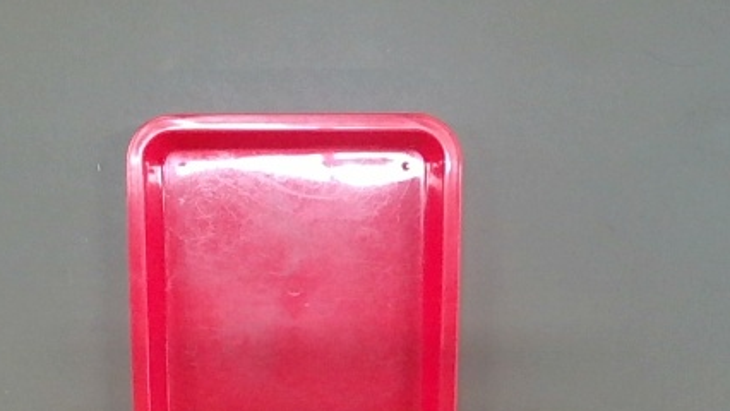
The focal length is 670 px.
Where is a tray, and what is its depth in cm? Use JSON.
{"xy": [293, 314], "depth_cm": 56.4}
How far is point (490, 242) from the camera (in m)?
0.555
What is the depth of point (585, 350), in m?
0.565
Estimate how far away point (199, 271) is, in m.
0.560
